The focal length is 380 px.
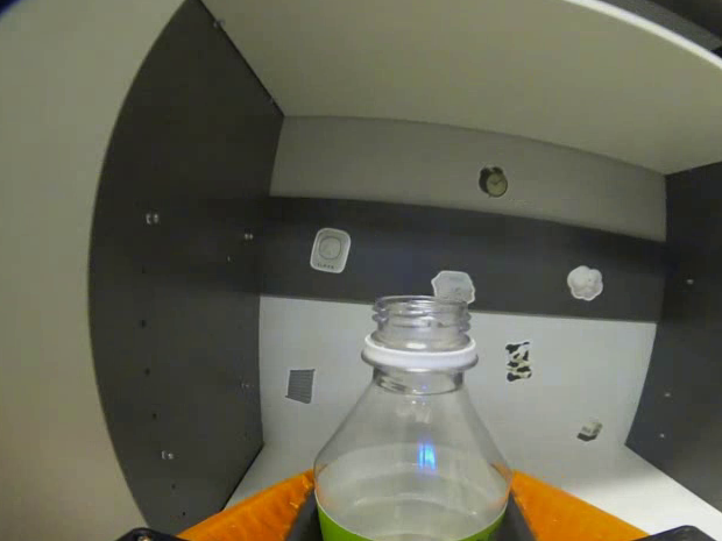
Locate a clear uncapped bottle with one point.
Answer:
(412,534)

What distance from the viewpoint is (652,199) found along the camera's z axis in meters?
0.364

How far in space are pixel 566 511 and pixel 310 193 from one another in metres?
0.365

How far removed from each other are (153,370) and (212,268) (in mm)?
106

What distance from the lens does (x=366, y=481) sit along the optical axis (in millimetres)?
90

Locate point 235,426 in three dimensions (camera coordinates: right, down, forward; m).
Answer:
(-0.119, 0.157, 0.299)

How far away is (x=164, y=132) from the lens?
0.174 m

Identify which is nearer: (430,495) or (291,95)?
(430,495)

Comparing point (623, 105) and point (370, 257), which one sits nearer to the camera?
point (623, 105)

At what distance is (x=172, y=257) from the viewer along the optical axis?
206 mm

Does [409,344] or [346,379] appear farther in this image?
[346,379]

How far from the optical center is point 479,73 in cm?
25.6

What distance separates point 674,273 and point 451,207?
0.978 ft

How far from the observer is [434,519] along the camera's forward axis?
80 mm

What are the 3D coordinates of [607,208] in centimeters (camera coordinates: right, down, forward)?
(28.8, -9.3, 36.9)

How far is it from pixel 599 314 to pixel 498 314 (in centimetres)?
13.0

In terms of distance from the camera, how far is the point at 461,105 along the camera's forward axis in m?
0.323

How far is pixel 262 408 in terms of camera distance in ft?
1.220
